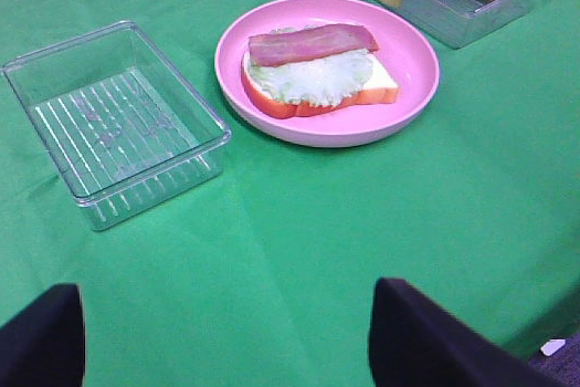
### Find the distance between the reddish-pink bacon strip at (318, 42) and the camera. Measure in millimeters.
Depth: 535mm.

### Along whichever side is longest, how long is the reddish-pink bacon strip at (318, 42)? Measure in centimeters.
around 12.3cm

